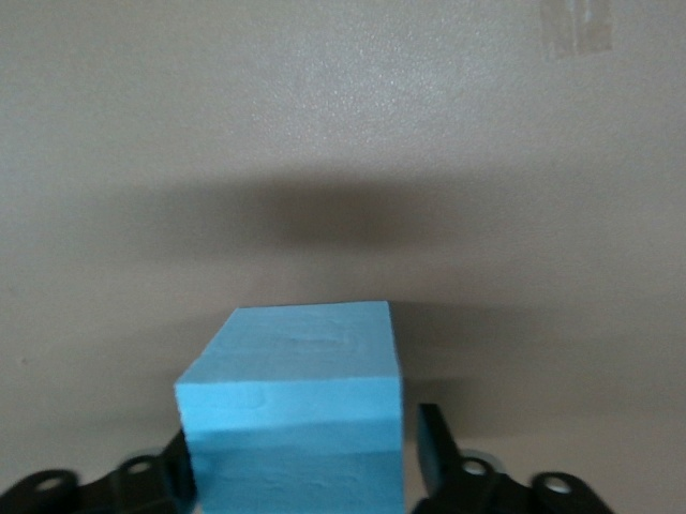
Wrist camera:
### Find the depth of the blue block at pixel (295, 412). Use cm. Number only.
10.6

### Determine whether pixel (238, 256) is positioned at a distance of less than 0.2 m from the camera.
yes

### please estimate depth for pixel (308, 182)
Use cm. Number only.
14.3

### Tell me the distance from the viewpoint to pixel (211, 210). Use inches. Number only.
5.8

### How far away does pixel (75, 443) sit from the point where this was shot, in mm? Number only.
179

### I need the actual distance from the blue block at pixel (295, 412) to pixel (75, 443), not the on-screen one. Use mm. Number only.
134

